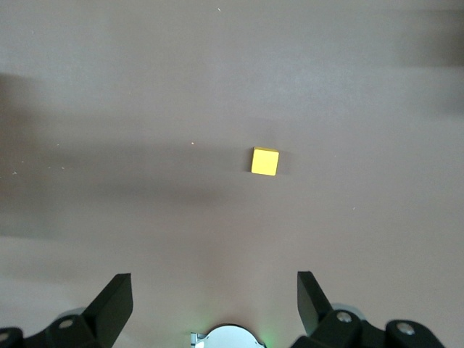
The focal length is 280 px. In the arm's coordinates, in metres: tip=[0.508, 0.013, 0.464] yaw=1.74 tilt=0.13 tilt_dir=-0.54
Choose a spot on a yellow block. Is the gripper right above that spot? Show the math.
Yellow block: at (264, 157)
Where the gripper would land: (245, 156)
Offset right in the image: about 0.041 m
Offset up in the image: about 0.005 m
Image right, in the arm's axes = (cos(yaw), sin(yaw)) = (cos(1.74), sin(1.74)) = (-0.168, 0.986)
Image up, in the arm's axes = (-sin(yaw), cos(yaw)) = (-0.986, -0.168)
Move = offset right * image right + offset up * image up = 0.041 * (-0.168, 0.986) + 0.005 * (-0.986, -0.168) = (-0.012, 0.040) m
Target = tip + move = (0.508, 0.013) + (-0.012, 0.040) = (0.496, 0.053) m
Distance to move = sqrt((-0.012)^2 + 0.040^2) = 0.042 m
Lined up (within 0.02 m)? 0.042 >= 0.02, so no
